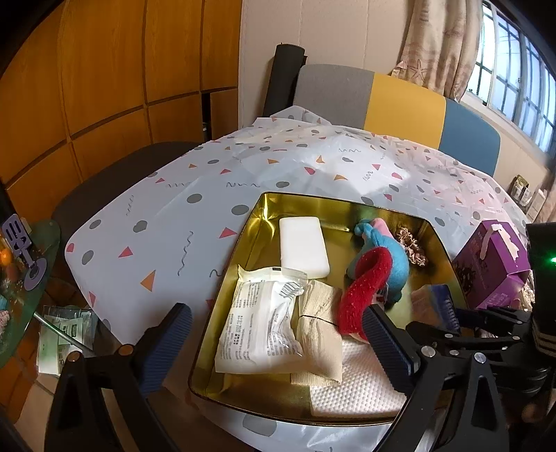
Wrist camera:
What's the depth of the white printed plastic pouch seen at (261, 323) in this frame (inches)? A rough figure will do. That's 7 in.
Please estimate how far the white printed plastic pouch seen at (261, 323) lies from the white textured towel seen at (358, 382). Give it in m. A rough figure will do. Around 0.11 m.
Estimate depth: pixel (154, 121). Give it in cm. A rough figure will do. Roughly 75 cm from the viewpoint.
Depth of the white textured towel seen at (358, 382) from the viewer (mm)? Close to 150 mm.
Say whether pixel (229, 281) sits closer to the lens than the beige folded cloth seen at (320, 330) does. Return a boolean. False
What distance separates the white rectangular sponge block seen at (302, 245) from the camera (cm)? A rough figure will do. That's 27 cm.
